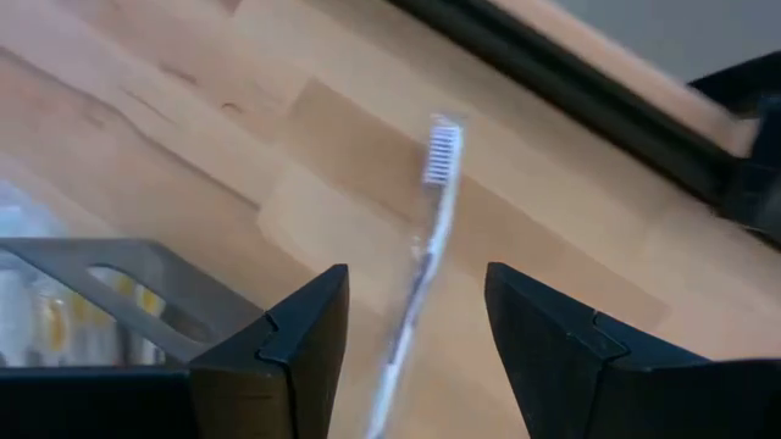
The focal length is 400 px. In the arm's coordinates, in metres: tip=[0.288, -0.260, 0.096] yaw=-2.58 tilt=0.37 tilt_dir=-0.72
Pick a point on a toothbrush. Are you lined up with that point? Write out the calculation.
Toothbrush: at (438, 239)
Spot straight below the gripper: (429, 250)
Offset right in the picture: about 0.005 m
Offset up in the picture: about 0.006 m
Picture right, in the arm's axes = (cos(yaw), sin(yaw)) = (cos(-2.58), sin(-2.58)) = (-0.846, -0.533)
Picture up, in the arm's axes = (-sin(yaw), cos(yaw)) = (0.533, -0.846)
Move = offset right * picture right + offset up * picture up = 0.005 * (-0.846, -0.533) + 0.006 * (0.533, -0.846) = (-0.001, -0.008) m
Goal = tip + move = (0.288, -0.260) + (-0.001, -0.008) = (0.287, -0.268) m
Length of the move = sqrt((-0.001)^2 + (-0.008)^2) = 0.008 m
Lined up (within 0.02 m)? 0.008 < 0.02, so yes
